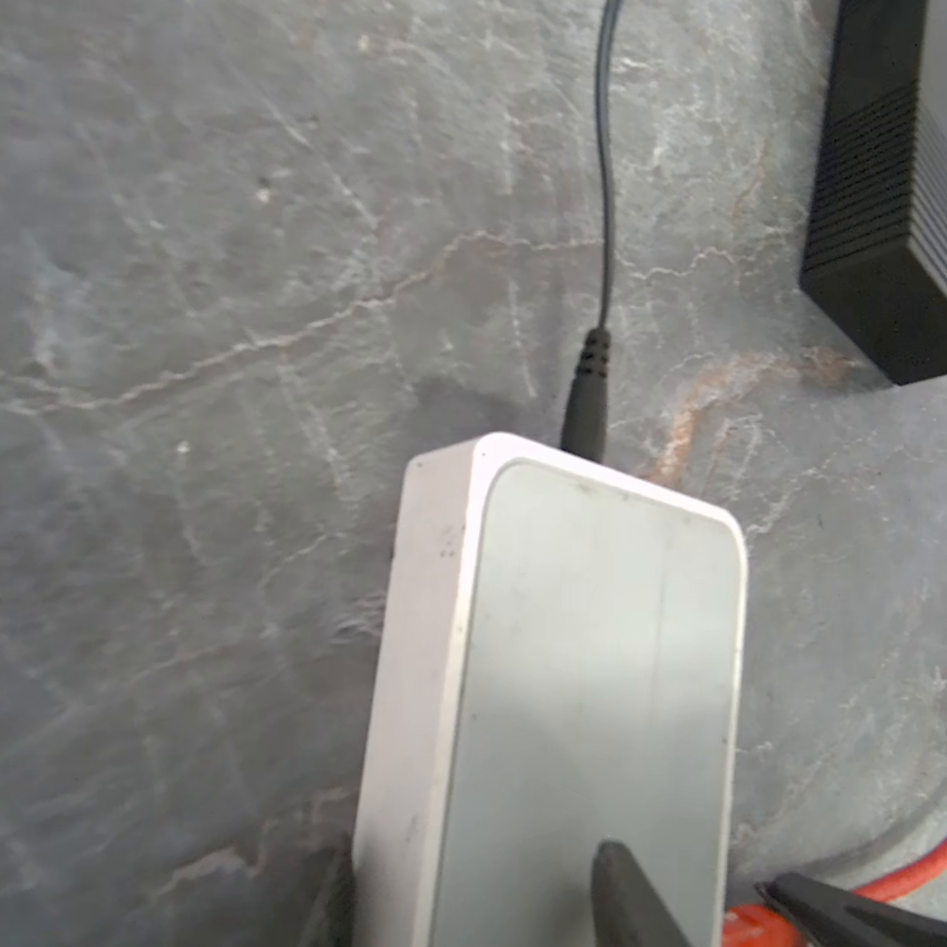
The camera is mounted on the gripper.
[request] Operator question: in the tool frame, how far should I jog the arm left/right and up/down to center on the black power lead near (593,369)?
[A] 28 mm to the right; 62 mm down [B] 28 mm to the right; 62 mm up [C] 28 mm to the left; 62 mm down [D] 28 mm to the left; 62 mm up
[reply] B
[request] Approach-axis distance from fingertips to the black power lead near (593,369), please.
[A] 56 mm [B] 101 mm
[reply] A
